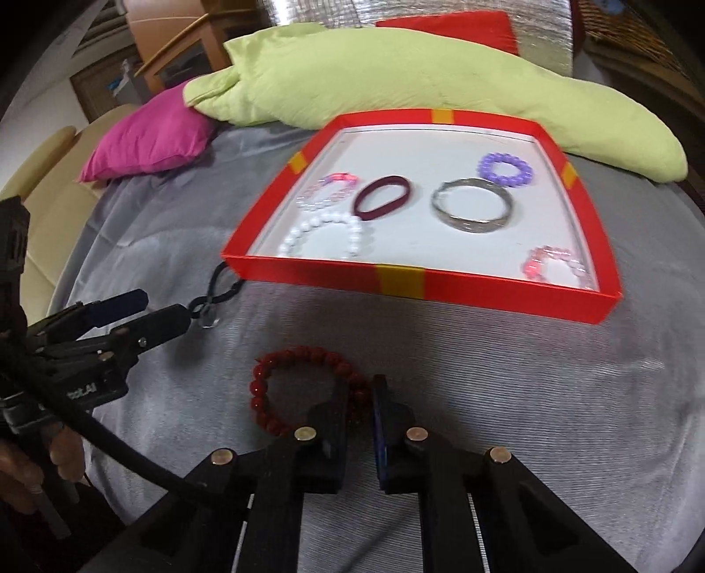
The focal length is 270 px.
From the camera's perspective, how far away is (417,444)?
0.231ft

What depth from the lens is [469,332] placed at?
0.136 m

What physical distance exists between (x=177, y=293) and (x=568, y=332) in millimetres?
304

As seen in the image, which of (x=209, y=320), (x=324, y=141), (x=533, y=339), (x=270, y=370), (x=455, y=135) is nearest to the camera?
(x=533, y=339)

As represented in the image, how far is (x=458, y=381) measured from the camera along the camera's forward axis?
0.124m

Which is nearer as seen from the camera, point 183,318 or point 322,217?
point 183,318

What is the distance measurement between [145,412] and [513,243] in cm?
29.7

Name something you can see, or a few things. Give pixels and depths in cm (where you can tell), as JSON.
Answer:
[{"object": "red tray", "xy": [485, 289], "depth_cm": 12.7}, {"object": "silver bangle", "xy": [472, 210]}, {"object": "red bead bracelet", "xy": [304, 388]}, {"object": "black hair tie", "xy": [220, 291]}, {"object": "beige sofa", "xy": [44, 207]}]

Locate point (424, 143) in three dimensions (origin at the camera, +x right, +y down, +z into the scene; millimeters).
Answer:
(74, -184, 251)

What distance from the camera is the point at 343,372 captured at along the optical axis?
136 millimetres

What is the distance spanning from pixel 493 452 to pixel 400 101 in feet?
1.189

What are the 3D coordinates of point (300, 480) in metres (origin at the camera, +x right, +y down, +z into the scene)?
(-0.016, 0.047, 0.063)

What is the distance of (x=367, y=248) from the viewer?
181 millimetres

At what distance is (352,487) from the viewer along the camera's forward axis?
107 mm

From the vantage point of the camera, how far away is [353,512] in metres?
0.101

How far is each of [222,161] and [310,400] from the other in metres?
0.502

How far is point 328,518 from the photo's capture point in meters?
0.101

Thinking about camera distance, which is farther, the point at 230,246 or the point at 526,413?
the point at 230,246
